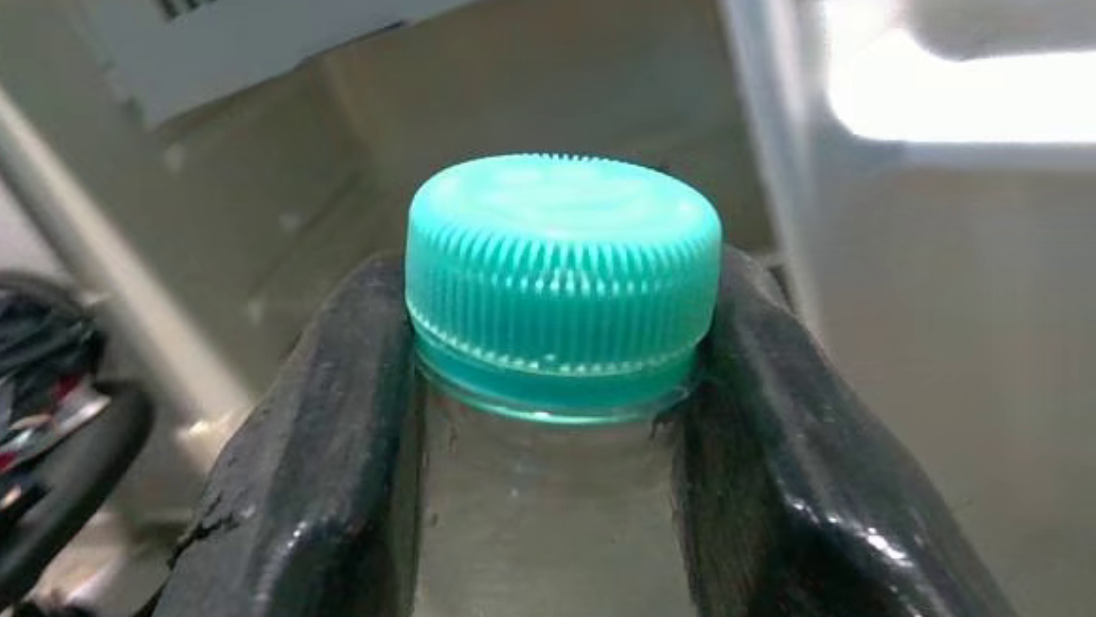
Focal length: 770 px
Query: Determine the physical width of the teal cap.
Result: 3.0 centimetres wide.
